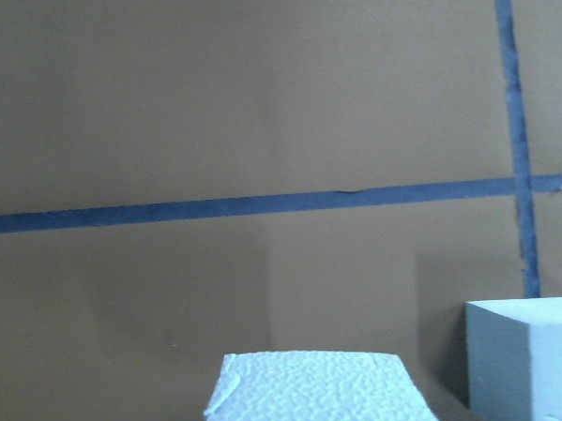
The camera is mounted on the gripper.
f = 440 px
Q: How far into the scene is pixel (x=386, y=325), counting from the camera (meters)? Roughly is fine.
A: 0.24
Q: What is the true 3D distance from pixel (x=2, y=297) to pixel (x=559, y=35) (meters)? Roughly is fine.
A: 0.34
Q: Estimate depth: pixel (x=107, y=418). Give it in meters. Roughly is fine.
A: 0.23
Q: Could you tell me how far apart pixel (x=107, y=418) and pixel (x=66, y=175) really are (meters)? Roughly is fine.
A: 0.13
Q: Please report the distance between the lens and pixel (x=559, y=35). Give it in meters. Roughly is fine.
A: 0.25
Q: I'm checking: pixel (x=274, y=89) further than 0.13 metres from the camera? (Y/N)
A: Y
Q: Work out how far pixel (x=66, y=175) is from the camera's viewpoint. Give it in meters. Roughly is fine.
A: 0.23
